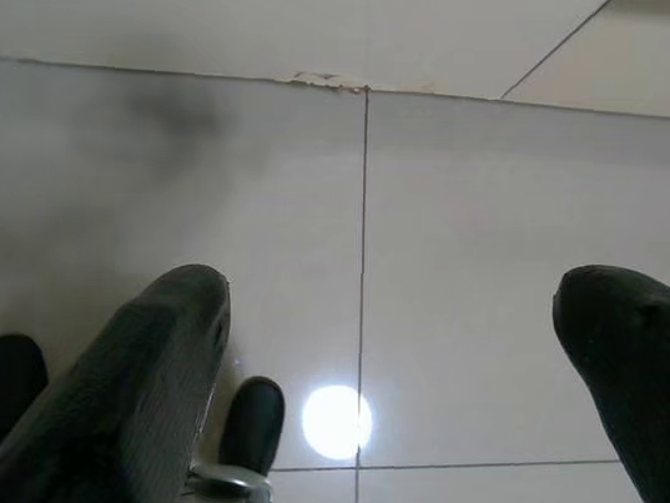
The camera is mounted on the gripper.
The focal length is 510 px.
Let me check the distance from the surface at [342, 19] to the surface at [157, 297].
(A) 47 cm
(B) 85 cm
A
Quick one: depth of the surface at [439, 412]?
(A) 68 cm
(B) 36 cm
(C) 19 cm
A
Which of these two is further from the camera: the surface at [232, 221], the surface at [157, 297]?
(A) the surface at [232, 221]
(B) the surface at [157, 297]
A
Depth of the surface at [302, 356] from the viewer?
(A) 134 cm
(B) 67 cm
B
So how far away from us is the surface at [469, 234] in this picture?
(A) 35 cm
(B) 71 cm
B
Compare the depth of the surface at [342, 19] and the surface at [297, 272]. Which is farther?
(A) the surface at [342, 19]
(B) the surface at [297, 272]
B
